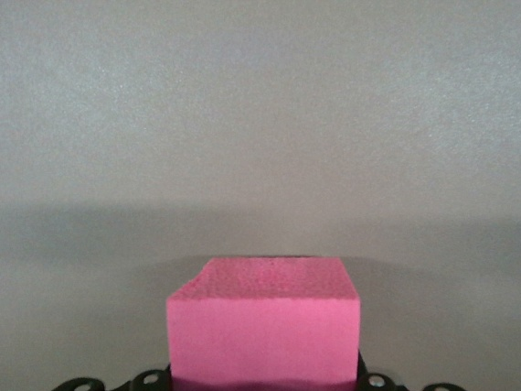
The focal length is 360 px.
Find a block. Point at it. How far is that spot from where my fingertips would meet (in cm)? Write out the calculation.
Where the fingertips would meet: pixel (273, 357), depth ~ 16.4 cm
Block: pixel (265, 329), depth ~ 10.8 cm
Ahead = object depth - fingertip depth = 10.8 - 16.4 = -5.6 cm
Right of the fingertips ~ 0.1 cm
Down from the fingertips ~ -3.0 cm
Distance = sqrt(ahead**2 + right**2 + down**2) = sqrt((-5.6)**2 + 0.1**2 + (-3.0)**2) = 6.4 cm
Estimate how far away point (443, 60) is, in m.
0.17
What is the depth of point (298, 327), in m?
0.11
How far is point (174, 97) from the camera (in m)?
0.17
